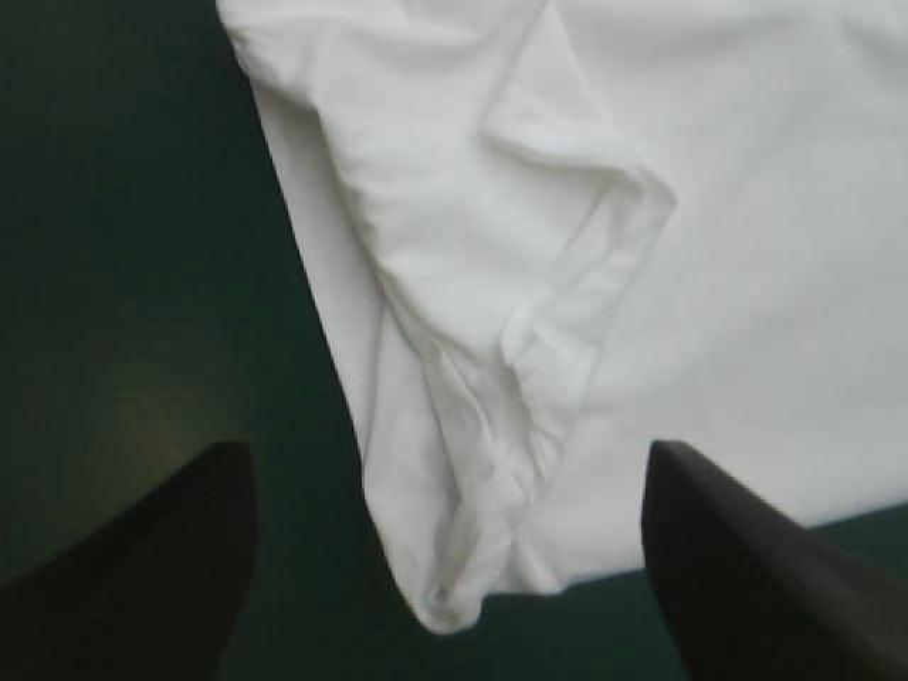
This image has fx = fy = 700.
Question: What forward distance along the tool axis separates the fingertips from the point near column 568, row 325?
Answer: approximately 163 millimetres

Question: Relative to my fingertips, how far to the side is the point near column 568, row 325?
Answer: 49 millimetres to the right

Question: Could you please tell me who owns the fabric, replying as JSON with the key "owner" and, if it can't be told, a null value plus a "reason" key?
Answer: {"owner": null, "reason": "The photo does not show who owns the fabric."}

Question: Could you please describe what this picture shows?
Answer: A piece of white fabric lies partly folded and rumpled on a dark green surface, with two dark gripper fingers blurred at the bottom corners.

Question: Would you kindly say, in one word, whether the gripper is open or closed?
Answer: Open

